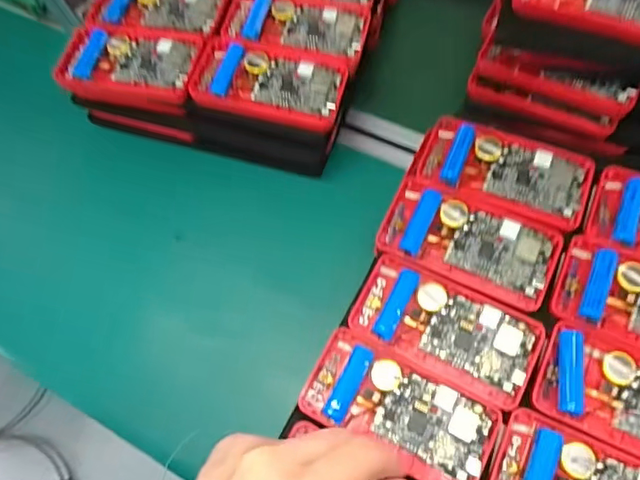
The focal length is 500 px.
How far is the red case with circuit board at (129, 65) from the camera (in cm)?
42.2
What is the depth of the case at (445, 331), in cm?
34.2
